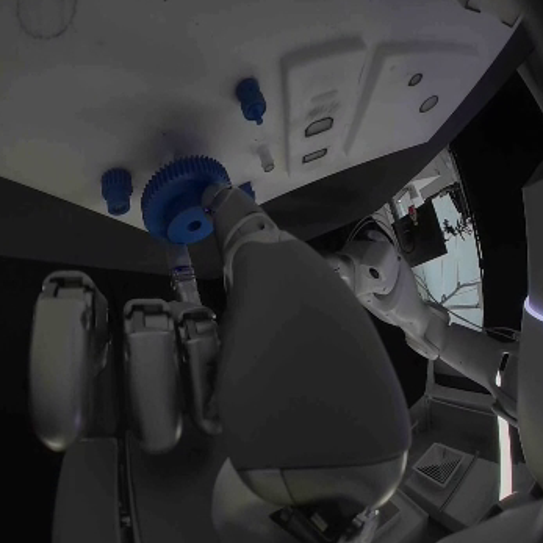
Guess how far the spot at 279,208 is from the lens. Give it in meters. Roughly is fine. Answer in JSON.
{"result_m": 0.32}

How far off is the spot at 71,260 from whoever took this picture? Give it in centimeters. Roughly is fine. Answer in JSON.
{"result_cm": 17}

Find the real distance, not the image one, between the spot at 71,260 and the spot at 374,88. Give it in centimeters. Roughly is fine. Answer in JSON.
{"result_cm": 33}

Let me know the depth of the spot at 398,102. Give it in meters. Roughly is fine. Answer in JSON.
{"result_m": 0.14}

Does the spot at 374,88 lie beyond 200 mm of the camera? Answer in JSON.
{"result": false}

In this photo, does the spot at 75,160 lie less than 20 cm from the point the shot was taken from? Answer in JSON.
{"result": true}

